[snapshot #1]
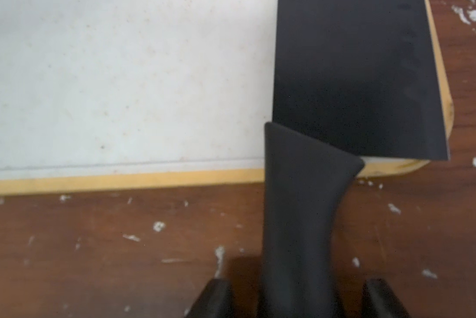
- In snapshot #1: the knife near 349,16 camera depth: 13.6 centimeters.
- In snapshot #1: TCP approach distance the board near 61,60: 6.1 centimeters.
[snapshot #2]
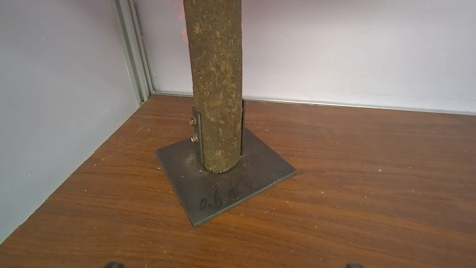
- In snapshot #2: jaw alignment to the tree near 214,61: Left 1.7 centimeters, up 5.1 centimeters.
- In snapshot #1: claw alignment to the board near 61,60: Left 9.7 centimeters, up 5.2 centimeters.
